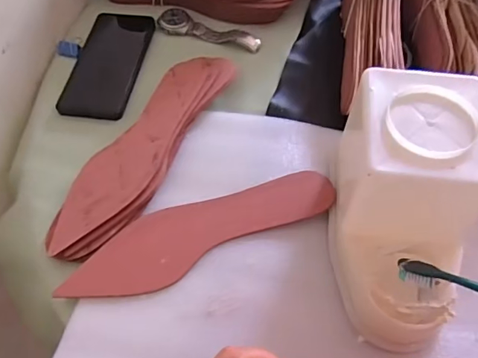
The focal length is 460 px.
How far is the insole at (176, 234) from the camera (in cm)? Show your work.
Opposite edges: (55, 297), (317, 172)
Physical size ≈ 26.4 cm
Size in pixels = √((317 - 55)² + (297 - 172)²) = 290 px
Distance from the camera = focal length × physical size / size in pixels = 460 × 26.4 / 290 = 41.9 cm
